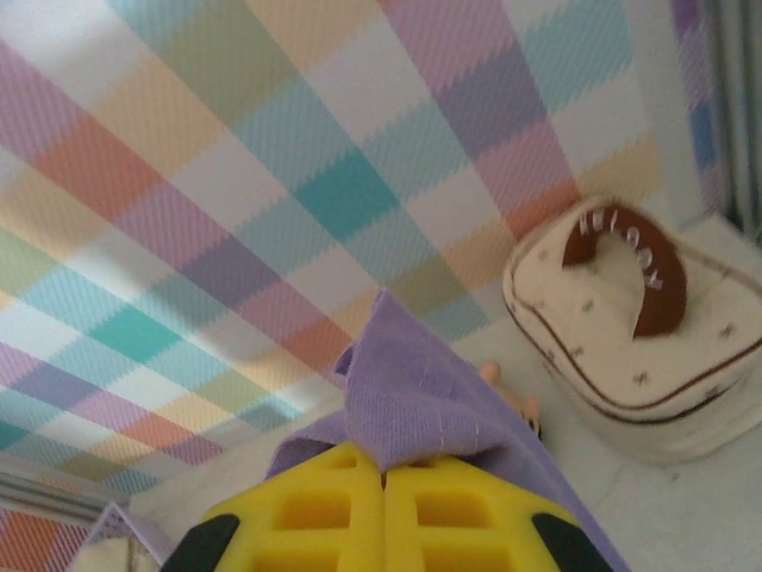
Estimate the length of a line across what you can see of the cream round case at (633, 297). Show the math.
Physical span ≈ 27.4 cm
Edges: (570, 210), (735, 437)
Span in pixels = √((735 - 570)² + (437 - 210)²) = 281 px
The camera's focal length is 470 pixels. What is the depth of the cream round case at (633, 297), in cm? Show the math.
Distance from the camera = focal length · physical span / span in pixels = 470 · 27.4 / 281 = 45.8 cm
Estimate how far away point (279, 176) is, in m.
0.483
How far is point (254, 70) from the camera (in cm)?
40.9
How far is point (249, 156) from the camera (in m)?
0.464
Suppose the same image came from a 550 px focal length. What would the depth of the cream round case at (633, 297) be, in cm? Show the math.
Distance from the camera = focal length · physical span / span in pixels = 550 · 27.4 / 281 = 53.6 cm
